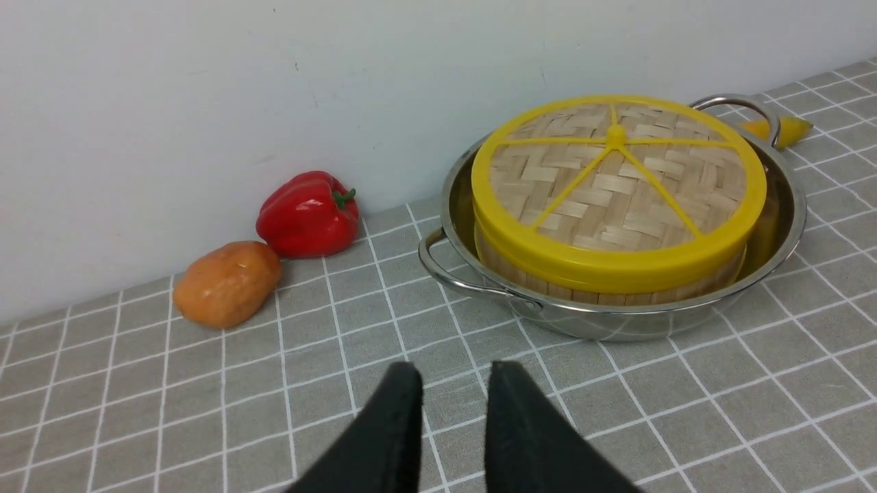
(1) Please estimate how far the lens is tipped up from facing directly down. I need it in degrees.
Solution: 51
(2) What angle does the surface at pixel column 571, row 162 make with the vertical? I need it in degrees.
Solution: 83
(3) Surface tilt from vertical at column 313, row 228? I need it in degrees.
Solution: 8
